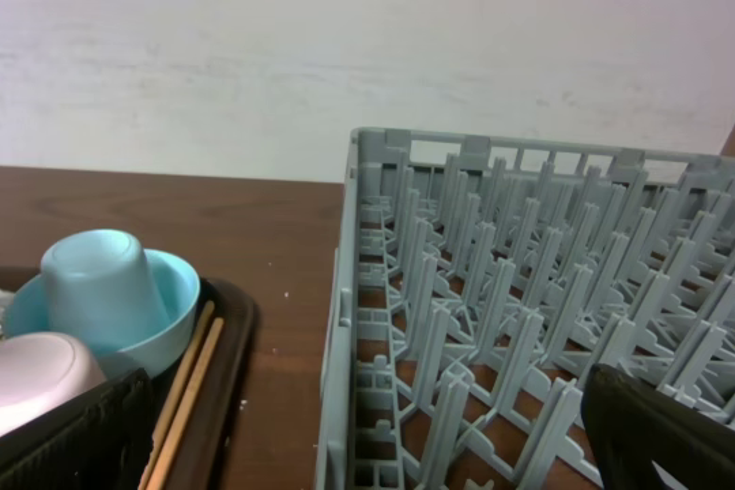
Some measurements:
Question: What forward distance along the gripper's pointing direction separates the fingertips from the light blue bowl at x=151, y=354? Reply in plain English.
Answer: 0.146 m in the pointing direction.

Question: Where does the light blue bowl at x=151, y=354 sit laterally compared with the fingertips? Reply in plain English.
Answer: Approximately 0.128 m to the left.

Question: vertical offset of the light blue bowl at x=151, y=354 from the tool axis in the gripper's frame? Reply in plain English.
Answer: Move 0.104 m down.

